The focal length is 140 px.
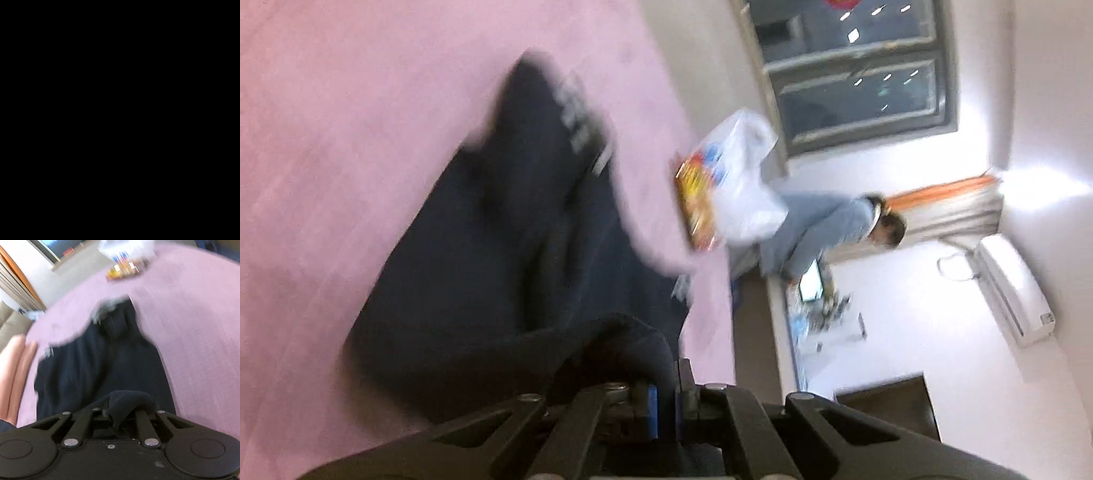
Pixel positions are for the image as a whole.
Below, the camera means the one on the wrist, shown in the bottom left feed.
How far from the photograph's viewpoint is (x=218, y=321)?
272 millimetres

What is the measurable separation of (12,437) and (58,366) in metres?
0.412

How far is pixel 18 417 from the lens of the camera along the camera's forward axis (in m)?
0.514

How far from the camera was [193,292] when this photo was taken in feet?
1.210

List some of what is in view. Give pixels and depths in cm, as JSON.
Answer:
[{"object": "bag", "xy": [124, 258], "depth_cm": 76.4}]

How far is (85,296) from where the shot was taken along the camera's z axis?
2.823ft

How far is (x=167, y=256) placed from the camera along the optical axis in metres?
0.635

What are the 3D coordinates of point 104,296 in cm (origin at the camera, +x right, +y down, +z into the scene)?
(-7.7, -34.0, 67.8)

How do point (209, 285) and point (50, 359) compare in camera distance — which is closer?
point (209, 285)

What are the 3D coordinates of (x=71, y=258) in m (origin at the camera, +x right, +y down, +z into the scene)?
(-0.642, -1.437, 1.438)

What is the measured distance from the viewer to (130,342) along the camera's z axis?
361mm

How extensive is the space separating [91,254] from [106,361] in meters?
1.866

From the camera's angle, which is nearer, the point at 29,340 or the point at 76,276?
the point at 29,340

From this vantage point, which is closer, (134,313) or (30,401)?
(134,313)

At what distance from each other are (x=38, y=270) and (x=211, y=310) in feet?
7.204

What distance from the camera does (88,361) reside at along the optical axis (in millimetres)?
351

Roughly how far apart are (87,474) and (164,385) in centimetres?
24.3

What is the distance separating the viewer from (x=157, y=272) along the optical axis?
558 millimetres
